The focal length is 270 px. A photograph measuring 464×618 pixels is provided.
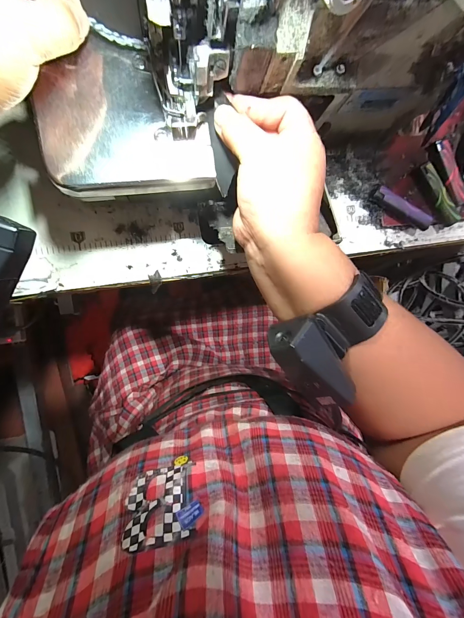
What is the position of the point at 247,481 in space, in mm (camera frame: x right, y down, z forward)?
(10, 115, 182)

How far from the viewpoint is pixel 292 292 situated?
19.5 centimetres

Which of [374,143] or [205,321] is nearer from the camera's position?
[374,143]

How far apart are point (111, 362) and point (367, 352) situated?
17.39 inches

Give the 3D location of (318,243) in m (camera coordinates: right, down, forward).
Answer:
(0.057, -0.044, 0.181)

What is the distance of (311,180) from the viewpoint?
178mm

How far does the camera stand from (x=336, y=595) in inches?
4.85

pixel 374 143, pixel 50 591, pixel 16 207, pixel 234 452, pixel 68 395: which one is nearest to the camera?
pixel 50 591

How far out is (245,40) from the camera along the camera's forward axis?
148 mm

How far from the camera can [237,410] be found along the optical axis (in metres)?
0.31

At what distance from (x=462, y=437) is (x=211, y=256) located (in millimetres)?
256

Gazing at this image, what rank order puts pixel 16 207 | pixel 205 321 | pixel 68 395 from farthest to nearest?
pixel 68 395 → pixel 205 321 → pixel 16 207

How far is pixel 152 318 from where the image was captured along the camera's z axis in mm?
536

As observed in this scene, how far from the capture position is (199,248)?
0.968 feet

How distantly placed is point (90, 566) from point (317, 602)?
11.1cm

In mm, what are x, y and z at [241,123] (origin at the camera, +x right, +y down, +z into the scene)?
(6, -126, 185)

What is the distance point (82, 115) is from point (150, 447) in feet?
0.83

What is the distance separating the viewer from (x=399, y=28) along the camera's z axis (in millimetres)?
169

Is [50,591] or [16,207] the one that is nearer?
[50,591]

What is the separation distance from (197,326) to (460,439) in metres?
0.43

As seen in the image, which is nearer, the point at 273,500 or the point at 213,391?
the point at 273,500

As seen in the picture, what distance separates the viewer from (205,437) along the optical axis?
20.6 centimetres

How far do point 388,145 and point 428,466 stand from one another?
0.33m
